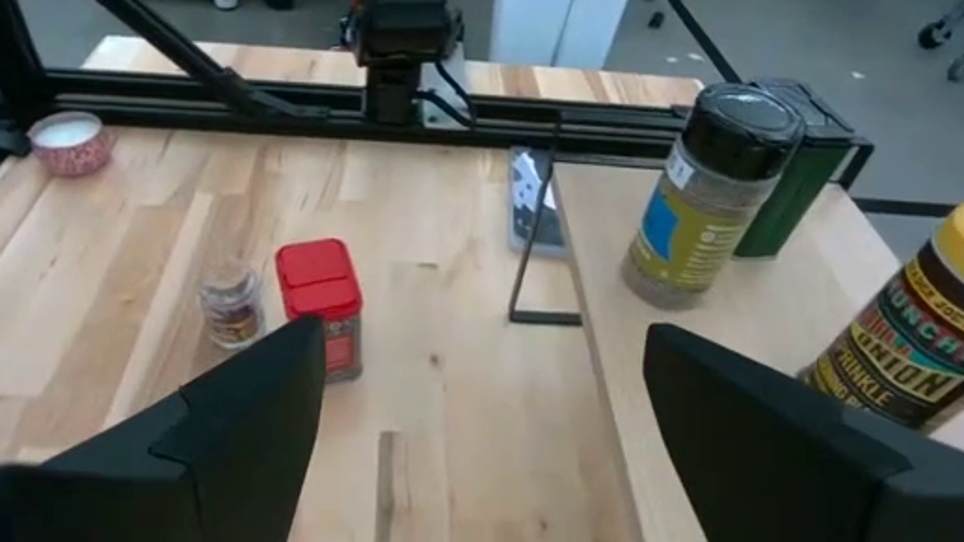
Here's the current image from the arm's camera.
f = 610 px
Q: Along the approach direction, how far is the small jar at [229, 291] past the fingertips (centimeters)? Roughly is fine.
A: 27 cm.
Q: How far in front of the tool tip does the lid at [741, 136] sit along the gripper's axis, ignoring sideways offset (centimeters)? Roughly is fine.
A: 14 cm.
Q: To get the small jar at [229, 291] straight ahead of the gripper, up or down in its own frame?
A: Down.
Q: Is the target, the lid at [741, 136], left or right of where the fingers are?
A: Right.
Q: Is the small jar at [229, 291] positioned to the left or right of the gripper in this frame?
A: Left.
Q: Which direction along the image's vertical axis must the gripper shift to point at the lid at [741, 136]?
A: Up.
